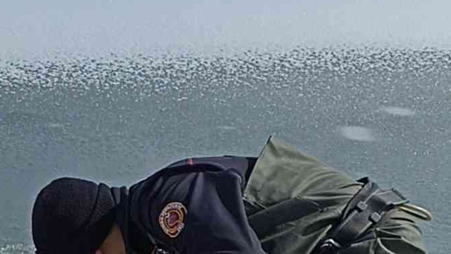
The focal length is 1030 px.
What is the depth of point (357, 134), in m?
6.258
